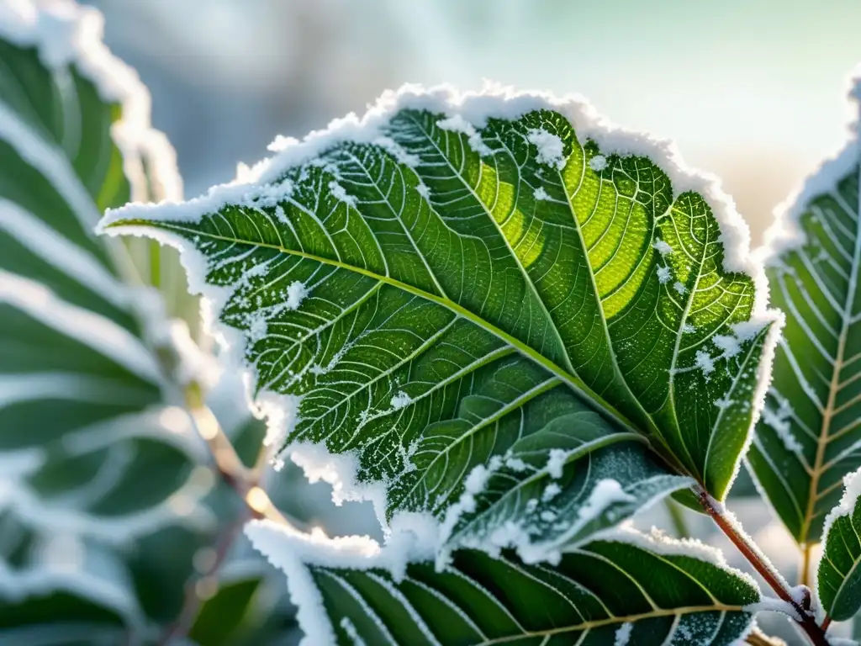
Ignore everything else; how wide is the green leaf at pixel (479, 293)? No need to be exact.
To fit around the green leaf at pixel (479, 293), the fingers should spread 0.05 m.
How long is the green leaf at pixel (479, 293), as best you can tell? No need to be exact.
Measured along its longest side, the green leaf at pixel (479, 293) is about 0.08 m.
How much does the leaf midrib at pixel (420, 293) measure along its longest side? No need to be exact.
The real-world length of the leaf midrib at pixel (420, 293) comes to approximately 0.07 m.
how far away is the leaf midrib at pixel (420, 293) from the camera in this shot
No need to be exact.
The camera is separated from the leaf midrib at pixel (420, 293) by 0.12 m.
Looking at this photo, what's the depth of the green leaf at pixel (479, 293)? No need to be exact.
The distance between the lens and the green leaf at pixel (479, 293) is 0.12 m.
